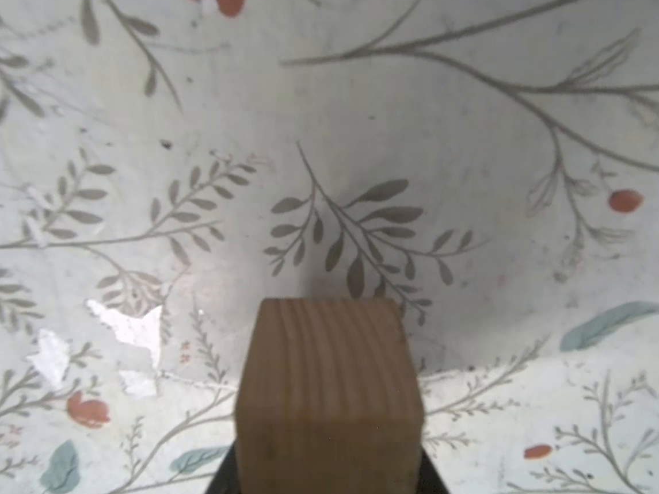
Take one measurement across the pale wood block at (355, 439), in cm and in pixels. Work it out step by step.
Real size ≈ 3.0 cm
Endpoints: (236, 439), (421, 439)
Apparent size = 421 − 236 = 185 px
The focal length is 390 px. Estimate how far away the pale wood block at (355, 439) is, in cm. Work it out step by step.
Distance = focal length × real size / apparent size = 390 × 3.0 / 185 = 6.3 cm
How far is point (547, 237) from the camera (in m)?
0.097
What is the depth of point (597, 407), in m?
0.117
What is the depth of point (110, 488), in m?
0.124
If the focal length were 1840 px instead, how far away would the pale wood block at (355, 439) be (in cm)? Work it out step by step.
Distance = focal length × real size / apparent size = 1840 × 3.0 / 185 = 29.8 cm
